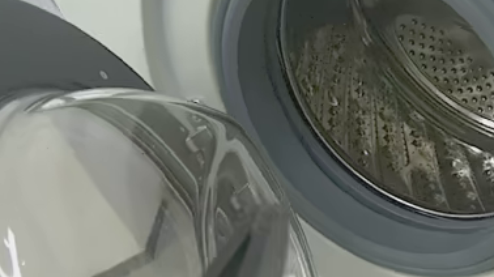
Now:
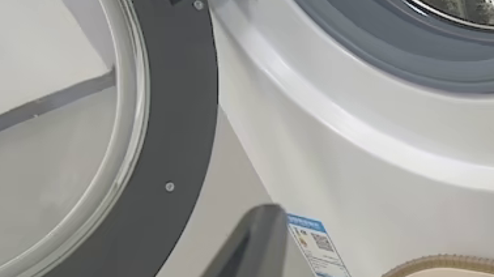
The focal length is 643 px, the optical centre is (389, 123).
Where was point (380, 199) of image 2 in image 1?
out of view
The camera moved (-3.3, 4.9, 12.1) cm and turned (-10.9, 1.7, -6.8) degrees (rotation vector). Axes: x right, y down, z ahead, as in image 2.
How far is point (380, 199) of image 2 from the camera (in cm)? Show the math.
In image 1: out of view, so can't triangulate
Depth by eye ≈ 56.2 cm
